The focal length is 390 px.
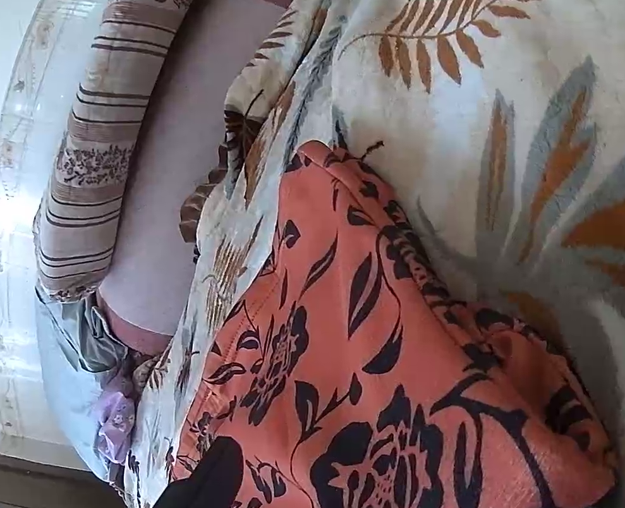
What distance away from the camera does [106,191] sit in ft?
1.88

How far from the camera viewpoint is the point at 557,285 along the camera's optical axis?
10.0 cm

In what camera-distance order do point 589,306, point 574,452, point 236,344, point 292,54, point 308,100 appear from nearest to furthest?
point 574,452, point 589,306, point 236,344, point 308,100, point 292,54

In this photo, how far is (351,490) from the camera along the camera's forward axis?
0.10 meters

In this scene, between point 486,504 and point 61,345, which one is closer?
point 486,504

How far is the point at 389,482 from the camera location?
87 millimetres

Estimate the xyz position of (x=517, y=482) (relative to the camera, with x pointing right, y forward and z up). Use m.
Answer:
(0.038, 0.056, -0.041)

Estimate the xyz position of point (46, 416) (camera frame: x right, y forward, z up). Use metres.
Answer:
(-1.009, 1.102, -0.523)

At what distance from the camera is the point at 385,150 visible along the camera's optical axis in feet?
0.71

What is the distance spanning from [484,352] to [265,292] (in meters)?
0.18

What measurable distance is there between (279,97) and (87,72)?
285 mm

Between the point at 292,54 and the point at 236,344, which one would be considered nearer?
the point at 236,344

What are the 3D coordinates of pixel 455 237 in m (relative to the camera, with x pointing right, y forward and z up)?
(0.056, 0.148, 0.008)

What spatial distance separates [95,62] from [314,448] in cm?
56.1

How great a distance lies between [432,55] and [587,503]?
23.0 cm

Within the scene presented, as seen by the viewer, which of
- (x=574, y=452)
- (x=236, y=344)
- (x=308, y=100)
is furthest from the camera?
(x=308, y=100)

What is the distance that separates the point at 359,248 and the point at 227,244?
0.37 metres

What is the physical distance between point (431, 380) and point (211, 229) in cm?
53.7

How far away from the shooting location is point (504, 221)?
127mm

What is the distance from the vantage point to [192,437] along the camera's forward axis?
13.71 inches

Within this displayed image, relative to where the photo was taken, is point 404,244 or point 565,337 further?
point 404,244

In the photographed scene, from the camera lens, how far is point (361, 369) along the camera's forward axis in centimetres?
12.0

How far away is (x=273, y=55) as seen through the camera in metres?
0.48
